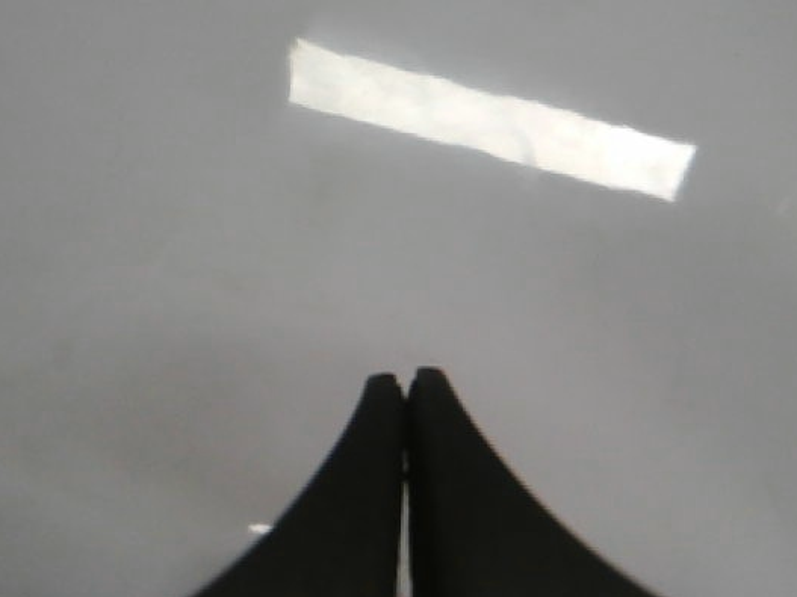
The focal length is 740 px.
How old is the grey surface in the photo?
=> The photo can't show its age.
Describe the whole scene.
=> Two dark gripper fingers reach up from the bottom of the view in front of a plain, blurry grey surface. A bright white slanted strip stands out near the top, and a small bright patch shows near the bottom beside the fingers.
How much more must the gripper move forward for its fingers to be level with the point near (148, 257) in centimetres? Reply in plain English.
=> The axial distance from the jaws to the point near (148, 257) is 8.6 cm.
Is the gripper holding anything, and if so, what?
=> No object can be seen held between the gripper's fingers.
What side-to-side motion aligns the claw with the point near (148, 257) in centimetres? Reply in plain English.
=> The left/right gap between the gripper fingers and the point near (148, 257) measures 7.0 cm left.
